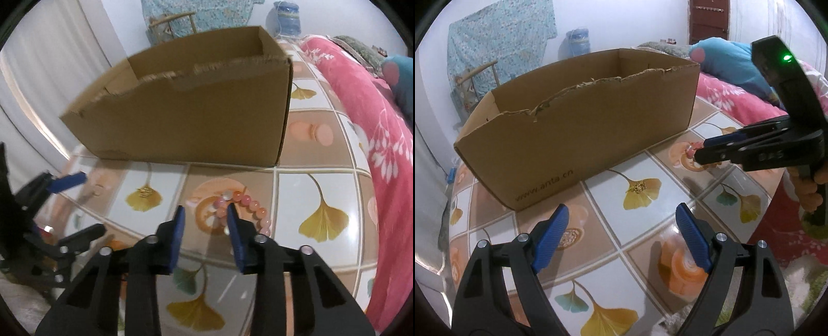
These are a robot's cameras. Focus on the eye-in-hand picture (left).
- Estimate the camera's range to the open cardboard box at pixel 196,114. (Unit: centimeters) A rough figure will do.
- approx. 12 centimeters
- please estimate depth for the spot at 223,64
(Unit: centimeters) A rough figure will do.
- approx. 8 centimeters
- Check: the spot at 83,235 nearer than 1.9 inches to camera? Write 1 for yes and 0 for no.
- 0
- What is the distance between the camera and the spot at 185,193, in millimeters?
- approx. 168 millimeters
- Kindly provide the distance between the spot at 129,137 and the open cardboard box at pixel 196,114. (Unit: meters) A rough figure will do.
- approx. 0.10 meters
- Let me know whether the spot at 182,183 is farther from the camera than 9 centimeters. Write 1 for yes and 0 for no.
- 1
